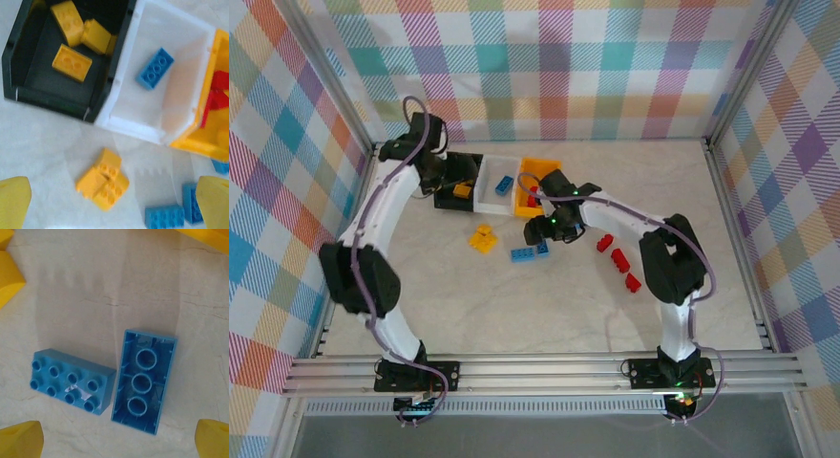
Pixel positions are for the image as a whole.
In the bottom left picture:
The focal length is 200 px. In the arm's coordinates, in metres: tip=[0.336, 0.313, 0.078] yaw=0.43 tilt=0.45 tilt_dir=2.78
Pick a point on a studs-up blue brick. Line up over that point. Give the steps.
Studs-up blue brick: at (71, 381)
Going straight down, the gripper lands at: (138, 400)
Gap right in the picture ≈ -0.048 m
Gap up in the picture ≈ 0.008 m
Picture right, in the arm's axes = (cos(yaw), sin(yaw)) = (cos(0.43), sin(0.43)) = (0.909, 0.417)
Picture up, in the arm's axes = (-sin(yaw), cos(yaw)) = (-0.417, 0.909)
Move = gap right · picture right + gap up · picture up = -0.048 · (0.909, 0.417) + 0.008 · (-0.417, 0.909) = (-0.047, -0.013) m
Goal = tip + move = (0.336, 0.313) + (-0.047, -0.013) = (0.289, 0.300) m
Distance to move = √((-0.047)² + (-0.013)²) = 0.049 m
Lined up before moving (within 0.02 m)? 0.049 ≥ 0.02, so no
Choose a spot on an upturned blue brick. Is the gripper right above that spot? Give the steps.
Upturned blue brick: at (143, 379)
Going straight down, the gripper lands at: (138, 400)
Gap right in the picture ≈ 0.003 m
Gap up in the picture ≈ 0.013 m
Picture right, in the arm's axes = (cos(yaw), sin(yaw)) = (cos(0.43), sin(0.43)) = (0.909, 0.417)
Picture up, in the arm's axes = (-sin(yaw), cos(yaw)) = (-0.417, 0.909)
Move = gap right · picture right + gap up · picture up = 0.003 · (0.909, 0.417) + 0.013 · (-0.417, 0.909) = (-0.003, 0.013) m
Goal = tip + move = (0.336, 0.313) + (-0.003, 0.013) = (0.333, 0.326) m
Distance to move = √((-0.003)² + 0.013²) = 0.013 m
Lined up (within 0.02 m)? 0.013 < 0.02, so yes
